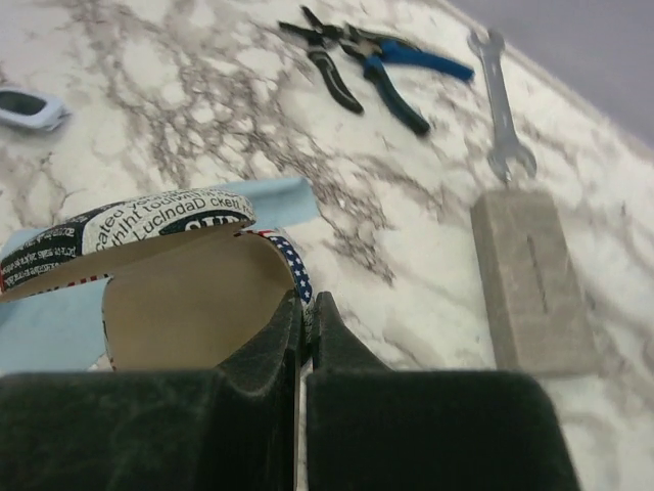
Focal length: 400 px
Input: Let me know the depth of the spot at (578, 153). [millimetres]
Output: Approx. 430 mm
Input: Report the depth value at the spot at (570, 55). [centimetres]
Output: Approx. 45.9 cm
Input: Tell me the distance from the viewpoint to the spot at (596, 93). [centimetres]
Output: Approx. 46.3 cm
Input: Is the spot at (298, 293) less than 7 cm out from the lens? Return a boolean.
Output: False
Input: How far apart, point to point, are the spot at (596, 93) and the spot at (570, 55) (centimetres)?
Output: Approx. 5.3 cm
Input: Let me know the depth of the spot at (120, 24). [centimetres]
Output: Approx. 45.6 cm
